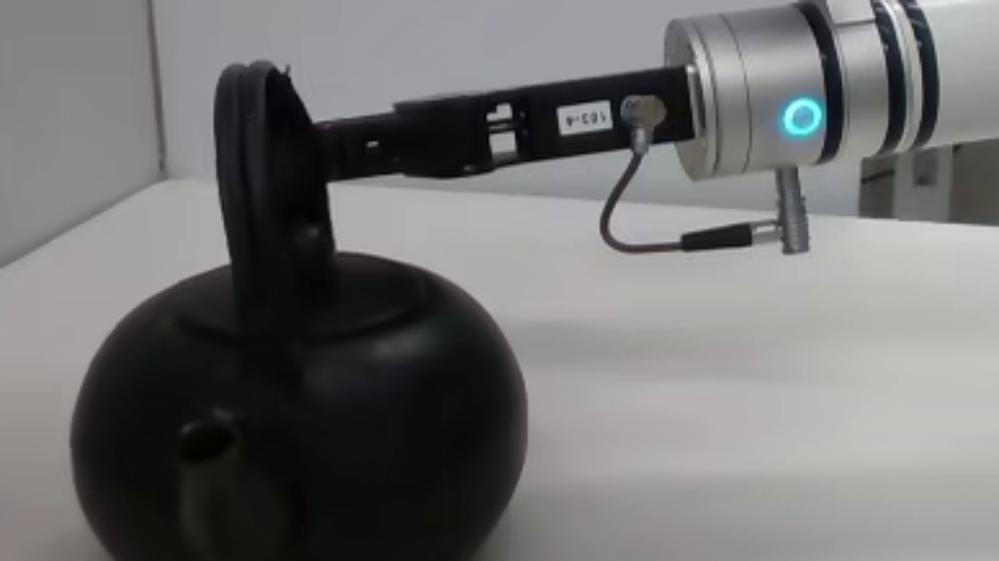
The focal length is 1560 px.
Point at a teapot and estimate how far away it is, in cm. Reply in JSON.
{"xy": [302, 420], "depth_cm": 41.9}
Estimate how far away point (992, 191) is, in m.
2.626
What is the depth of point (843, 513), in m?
0.523
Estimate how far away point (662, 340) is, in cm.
66.7
